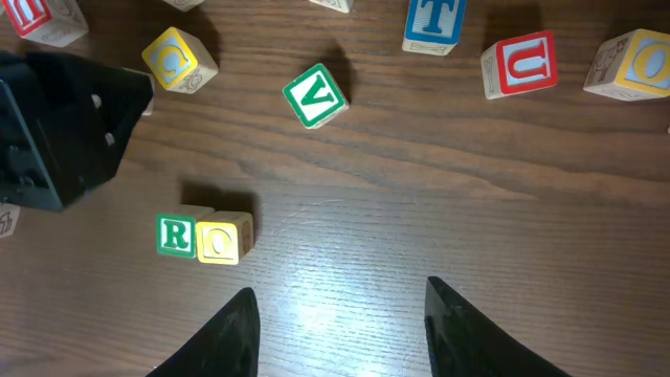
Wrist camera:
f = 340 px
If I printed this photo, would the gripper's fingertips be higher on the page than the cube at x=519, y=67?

No.

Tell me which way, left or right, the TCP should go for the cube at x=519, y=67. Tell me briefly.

That's right.

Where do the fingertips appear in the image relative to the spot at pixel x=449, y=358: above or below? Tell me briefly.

In the image, the fingertips are above the spot at pixel x=449, y=358.

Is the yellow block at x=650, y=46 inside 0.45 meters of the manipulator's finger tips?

yes

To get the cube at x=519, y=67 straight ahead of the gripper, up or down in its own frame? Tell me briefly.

It's up in the gripper's frame.

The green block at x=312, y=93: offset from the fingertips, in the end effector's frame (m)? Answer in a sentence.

Shift 0.013 meters to the left, 0.037 meters up and 0.141 meters forward.

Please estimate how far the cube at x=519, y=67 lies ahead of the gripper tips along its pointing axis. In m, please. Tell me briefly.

0.128 meters from the fingertips.

